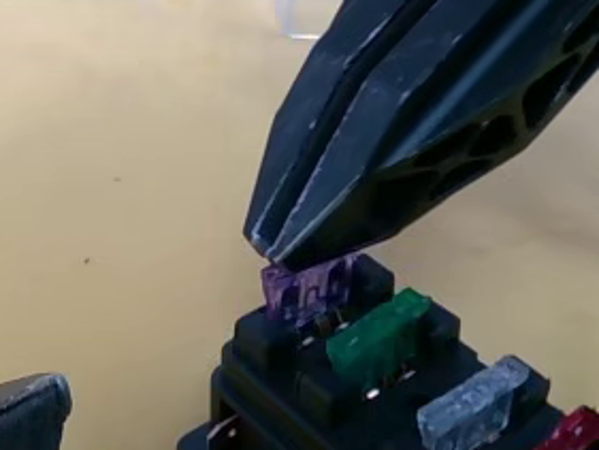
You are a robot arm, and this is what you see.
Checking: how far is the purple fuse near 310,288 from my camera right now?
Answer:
About 0.137 m from the camera.
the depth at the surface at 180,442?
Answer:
Roughly 0.145 m from the viewpoint.
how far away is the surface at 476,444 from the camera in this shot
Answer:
About 0.121 m.
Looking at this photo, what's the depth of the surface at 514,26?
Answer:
Approximately 0.123 m.
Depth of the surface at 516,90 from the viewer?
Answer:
About 0.122 m from the camera.
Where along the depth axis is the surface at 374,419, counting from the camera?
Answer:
It's roughly 0.127 m from the lens.
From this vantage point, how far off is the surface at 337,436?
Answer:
I'd say 0.125 m.
